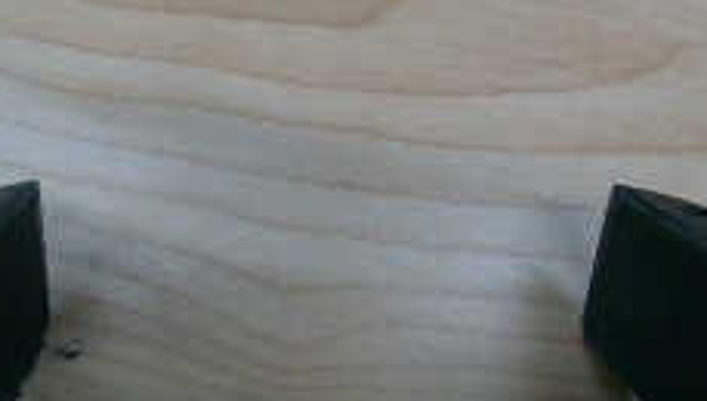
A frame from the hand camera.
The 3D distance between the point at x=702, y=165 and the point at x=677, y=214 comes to 4.7 cm.
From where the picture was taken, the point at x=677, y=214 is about 8.3 cm away.
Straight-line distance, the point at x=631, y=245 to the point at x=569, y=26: 6.3 cm.
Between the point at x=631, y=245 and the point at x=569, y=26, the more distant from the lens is the point at x=569, y=26.
